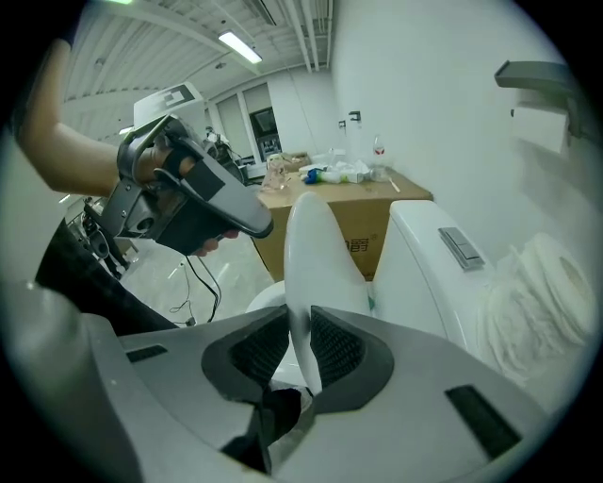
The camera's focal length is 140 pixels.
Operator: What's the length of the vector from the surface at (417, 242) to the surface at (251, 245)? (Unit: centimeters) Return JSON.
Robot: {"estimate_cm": 148}
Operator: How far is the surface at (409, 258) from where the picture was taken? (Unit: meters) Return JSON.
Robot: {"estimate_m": 0.21}
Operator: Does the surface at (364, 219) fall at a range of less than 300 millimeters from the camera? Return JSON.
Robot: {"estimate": false}
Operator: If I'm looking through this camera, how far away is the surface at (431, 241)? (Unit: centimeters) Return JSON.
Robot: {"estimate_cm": 18}
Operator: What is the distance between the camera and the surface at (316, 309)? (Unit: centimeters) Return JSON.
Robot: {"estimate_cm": 10}
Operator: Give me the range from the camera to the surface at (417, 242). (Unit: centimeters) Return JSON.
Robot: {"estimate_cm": 19}
